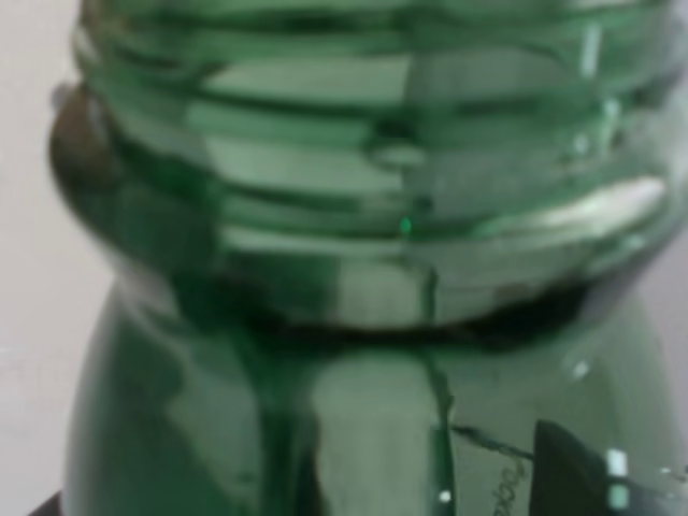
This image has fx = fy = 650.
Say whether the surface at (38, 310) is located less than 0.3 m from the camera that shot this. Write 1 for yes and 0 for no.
1

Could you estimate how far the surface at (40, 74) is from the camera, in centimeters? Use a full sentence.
The surface at (40, 74) is at a depth of 21.0 cm.

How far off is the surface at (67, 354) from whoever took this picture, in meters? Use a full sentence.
The distance from the camera to the surface at (67, 354) is 0.241 m.

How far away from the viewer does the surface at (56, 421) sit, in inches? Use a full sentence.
The surface at (56, 421) has a depth from the camera of 9.5 in.

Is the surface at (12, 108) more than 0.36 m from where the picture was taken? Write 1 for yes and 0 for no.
0

